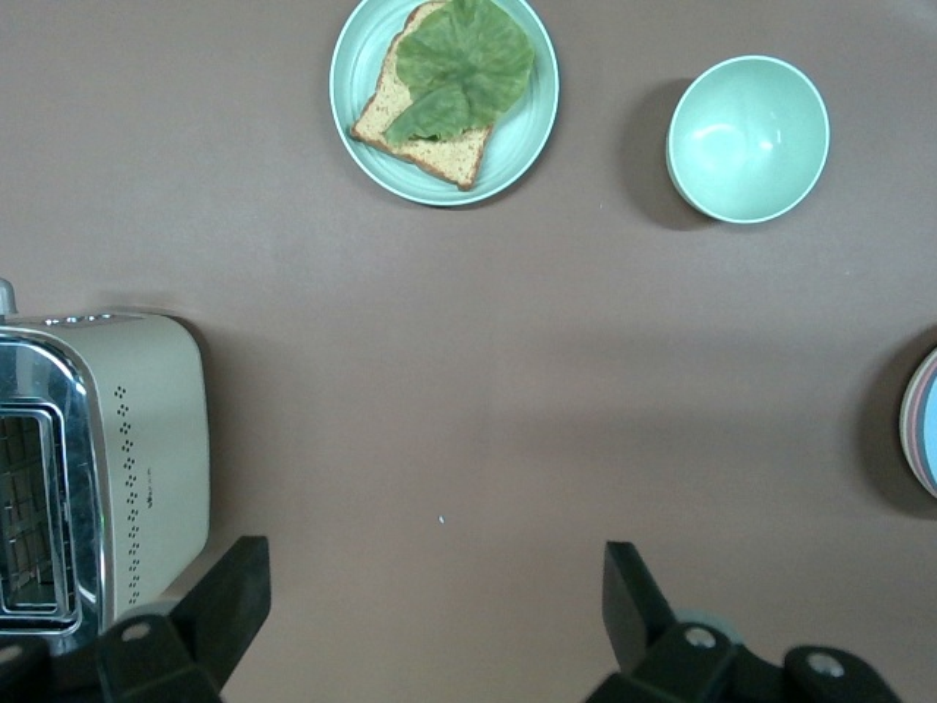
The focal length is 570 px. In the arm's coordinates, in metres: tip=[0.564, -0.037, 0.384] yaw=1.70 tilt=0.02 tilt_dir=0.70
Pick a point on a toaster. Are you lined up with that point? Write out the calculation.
Toaster: pixel (103, 388)
Going straight down, the gripper lands at: (459, 382)
Error right in the image ≈ -0.240 m
Error up in the image ≈ 0.023 m
Image right, in the arm's axes = (cos(yaw), sin(yaw)) = (cos(1.70), sin(1.70)) = (-0.129, 0.992)
Image up, in the arm's axes = (-sin(yaw), cos(yaw)) = (-0.992, -0.129)
Move = error right × image right + error up × image up = -0.240 × (-0.129, 0.992) + 0.023 × (-0.992, -0.129) = (0.008, -0.241) m
Target = tip + move = (0.564, -0.037) + (0.008, -0.241) = (0.572, -0.278) m
Distance to move = √(0.008² + (-0.241)²) = 0.241 m
Lined up (within 0.02 m)? 0.241 ≥ 0.02, so no
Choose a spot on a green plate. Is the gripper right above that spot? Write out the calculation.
Green plate: pixel (519, 138)
Going straight down, the gripper lands at: (459, 382)
Error right in the image ≈ 0.059 m
Error up in the image ≈ 0.220 m
Image right, in the arm's axes = (cos(yaw), sin(yaw)) = (cos(1.70), sin(1.70)) = (-0.129, 0.992)
Image up, in the arm's axes = (-sin(yaw), cos(yaw)) = (-0.992, -0.129)
Move = error right × image right + error up × image up = 0.059 × (-0.129, 0.992) + 0.220 × (-0.992, -0.129) = (-0.226, 0.030) m
Target = tip + move = (0.564, -0.037) + (-0.226, 0.030) = (0.338, -0.007) m
Distance to move = √((-0.226)² + 0.030²) = 0.228 m
Lined up (within 0.02 m)? 0.228 ≥ 0.02, so no
